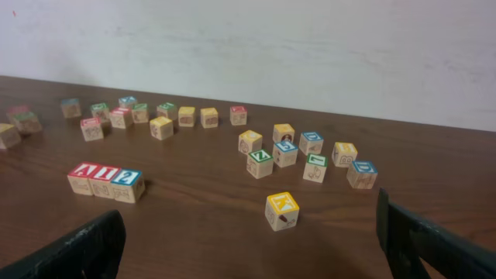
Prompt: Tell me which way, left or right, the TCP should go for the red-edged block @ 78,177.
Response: left

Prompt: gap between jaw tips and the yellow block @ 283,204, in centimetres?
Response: 21.2

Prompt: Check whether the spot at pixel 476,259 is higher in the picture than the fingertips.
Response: no

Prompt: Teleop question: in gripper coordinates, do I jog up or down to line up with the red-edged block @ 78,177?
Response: down

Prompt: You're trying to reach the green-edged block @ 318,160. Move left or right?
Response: right

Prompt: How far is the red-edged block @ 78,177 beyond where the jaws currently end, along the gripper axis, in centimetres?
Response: 19.8

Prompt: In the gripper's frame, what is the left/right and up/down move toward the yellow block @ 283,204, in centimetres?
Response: right 4.4 / down 12.3

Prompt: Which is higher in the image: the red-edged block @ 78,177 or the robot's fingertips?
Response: the red-edged block @ 78,177

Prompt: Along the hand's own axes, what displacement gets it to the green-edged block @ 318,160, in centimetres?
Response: right 10.8 / down 11.6 / forward 26.2

